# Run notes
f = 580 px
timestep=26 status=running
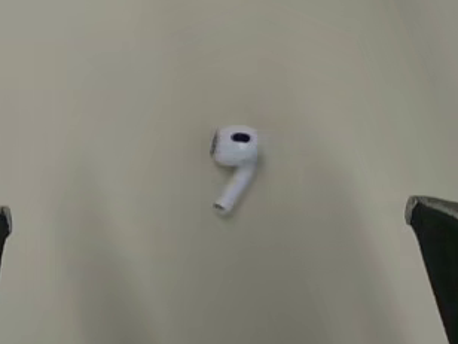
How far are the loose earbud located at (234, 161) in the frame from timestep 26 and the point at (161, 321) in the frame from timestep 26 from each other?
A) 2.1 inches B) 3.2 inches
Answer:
A
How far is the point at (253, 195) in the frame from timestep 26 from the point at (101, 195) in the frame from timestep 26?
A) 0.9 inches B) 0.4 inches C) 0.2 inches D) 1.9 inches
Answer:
D
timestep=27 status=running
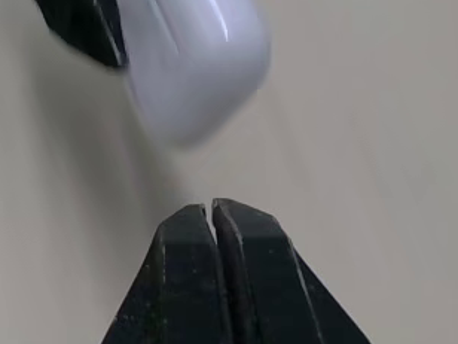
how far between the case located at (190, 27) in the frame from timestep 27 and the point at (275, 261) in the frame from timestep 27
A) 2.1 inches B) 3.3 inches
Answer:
B
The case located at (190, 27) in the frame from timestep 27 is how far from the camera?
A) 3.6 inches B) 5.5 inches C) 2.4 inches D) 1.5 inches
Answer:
B
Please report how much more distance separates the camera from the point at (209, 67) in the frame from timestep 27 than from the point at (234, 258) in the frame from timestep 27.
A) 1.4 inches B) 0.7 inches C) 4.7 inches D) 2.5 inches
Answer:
D
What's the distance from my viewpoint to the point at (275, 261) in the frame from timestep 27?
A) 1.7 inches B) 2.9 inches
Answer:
B
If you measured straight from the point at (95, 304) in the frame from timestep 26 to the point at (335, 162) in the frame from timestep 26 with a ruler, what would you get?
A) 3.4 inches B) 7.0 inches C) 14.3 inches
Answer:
A
